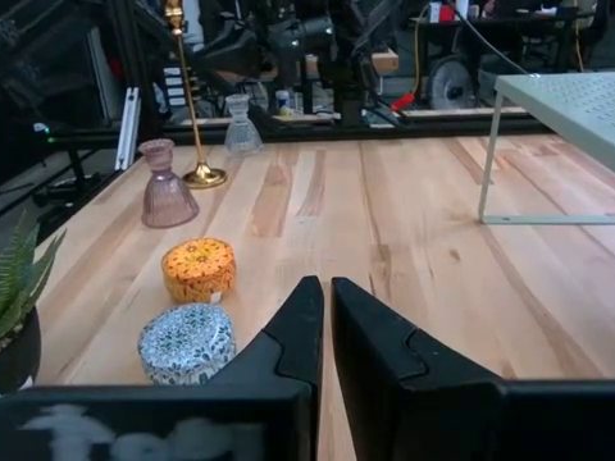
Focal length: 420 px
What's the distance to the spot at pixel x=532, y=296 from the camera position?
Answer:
About 13.7 inches from the camera.
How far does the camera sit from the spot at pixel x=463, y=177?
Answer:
Roughly 22.4 inches.
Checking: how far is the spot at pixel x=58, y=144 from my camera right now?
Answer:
I'd say 31.6 inches.
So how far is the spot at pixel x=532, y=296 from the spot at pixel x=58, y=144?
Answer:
Around 33.3 inches, point to point.
